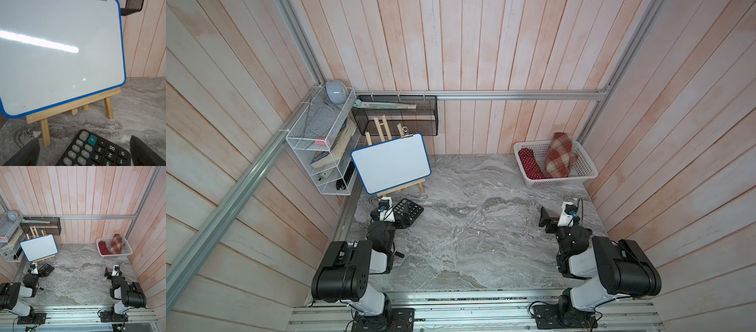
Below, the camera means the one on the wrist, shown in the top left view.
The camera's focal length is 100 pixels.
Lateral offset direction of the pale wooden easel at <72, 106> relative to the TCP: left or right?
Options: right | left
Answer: left
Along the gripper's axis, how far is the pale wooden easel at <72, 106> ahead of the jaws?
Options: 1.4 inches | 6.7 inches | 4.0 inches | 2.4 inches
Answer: 4.0 inches
